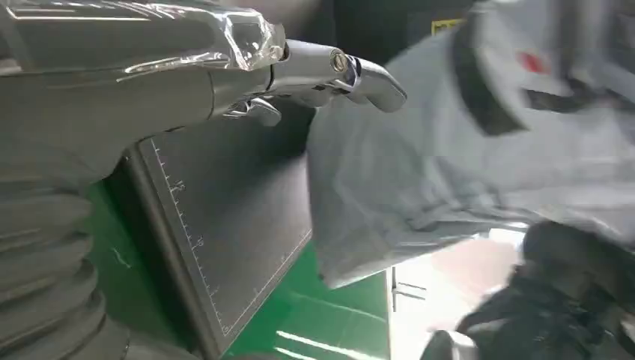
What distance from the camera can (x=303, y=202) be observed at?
0.42m

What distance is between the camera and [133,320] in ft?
0.82
